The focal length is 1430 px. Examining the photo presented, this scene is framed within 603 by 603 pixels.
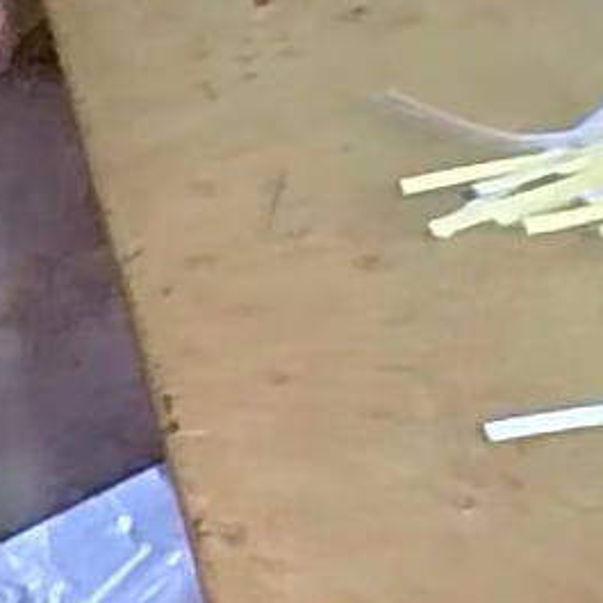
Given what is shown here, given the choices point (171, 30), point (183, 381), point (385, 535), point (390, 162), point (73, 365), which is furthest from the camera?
point (73, 365)

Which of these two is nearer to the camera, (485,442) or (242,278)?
(485,442)

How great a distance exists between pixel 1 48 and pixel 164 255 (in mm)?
1335

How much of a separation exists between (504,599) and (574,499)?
3.4 centimetres

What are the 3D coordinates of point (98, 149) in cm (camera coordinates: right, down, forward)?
(-6.4, -4.8, 44.6)

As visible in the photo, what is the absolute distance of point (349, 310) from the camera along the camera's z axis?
15.41 inches

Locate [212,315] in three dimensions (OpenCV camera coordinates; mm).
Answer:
(-24, 4, 393)

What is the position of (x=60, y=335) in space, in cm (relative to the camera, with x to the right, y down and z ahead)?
(-25.0, 3.5, 148.6)

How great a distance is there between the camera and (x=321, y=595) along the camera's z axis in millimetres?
328

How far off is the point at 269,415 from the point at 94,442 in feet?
3.34

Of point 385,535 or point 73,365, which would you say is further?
point 73,365

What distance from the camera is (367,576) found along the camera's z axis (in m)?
0.33

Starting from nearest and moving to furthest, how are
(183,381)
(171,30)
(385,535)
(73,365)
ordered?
(385,535) < (183,381) < (171,30) < (73,365)

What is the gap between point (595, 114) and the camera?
441 millimetres

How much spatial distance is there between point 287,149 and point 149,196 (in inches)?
1.90

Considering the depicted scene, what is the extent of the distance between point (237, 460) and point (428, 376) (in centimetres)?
5.6

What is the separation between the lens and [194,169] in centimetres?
44.2

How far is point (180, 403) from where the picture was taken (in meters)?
0.37

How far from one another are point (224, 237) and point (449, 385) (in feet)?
0.28

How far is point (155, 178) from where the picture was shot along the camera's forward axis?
43.7cm

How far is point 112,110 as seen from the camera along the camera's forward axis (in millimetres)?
460

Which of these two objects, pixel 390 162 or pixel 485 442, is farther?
pixel 390 162

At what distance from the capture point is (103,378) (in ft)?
4.60
